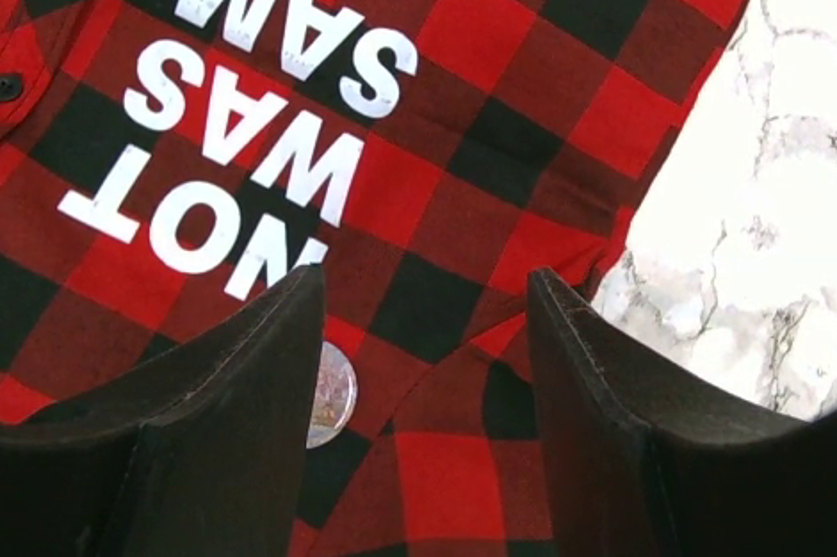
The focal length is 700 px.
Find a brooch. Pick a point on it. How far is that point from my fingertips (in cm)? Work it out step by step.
Where the fingertips would meet: pixel (423, 283), depth: about 14.9 cm
Brooch: pixel (333, 390), depth: about 27.7 cm
Forward = object depth - fingertip depth = 27.7 - 14.9 = 12.8 cm
Right of the fingertips: about -4.1 cm
Down from the fingertips: about 5.9 cm
Straight-line distance = sqrt(forward^2 + right^2 + down^2) = sqrt(12.8^2 + (-4.1)^2 + 5.9^2) = 14.7 cm
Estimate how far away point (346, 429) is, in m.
0.274
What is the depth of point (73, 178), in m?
0.278
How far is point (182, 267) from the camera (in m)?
0.283
